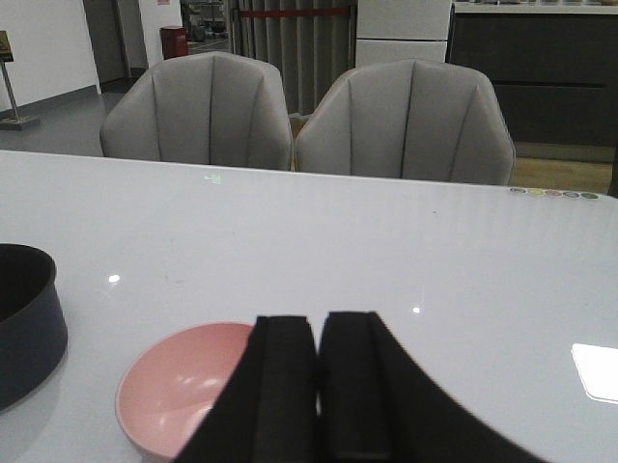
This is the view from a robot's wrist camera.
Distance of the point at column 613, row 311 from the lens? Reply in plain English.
It's 525 mm away.
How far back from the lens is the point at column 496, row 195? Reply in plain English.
Looks like 803 mm.
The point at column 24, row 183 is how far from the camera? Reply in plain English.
It's 877 mm away.
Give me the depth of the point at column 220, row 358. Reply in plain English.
414 mm, roughly.
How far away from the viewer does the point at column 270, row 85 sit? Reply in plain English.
The depth is 1157 mm.
